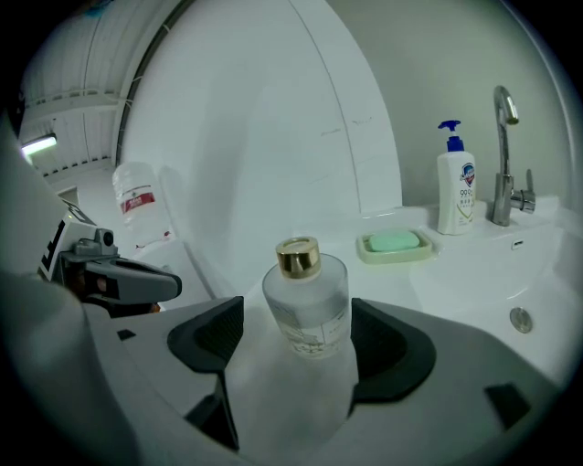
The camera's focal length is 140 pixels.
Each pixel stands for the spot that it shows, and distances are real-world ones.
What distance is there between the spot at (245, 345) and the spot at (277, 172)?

Approximately 0.361 m.

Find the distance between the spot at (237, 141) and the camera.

Approximately 0.357 m.

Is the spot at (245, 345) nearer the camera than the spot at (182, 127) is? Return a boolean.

True

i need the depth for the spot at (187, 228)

Approximately 0.656 m.

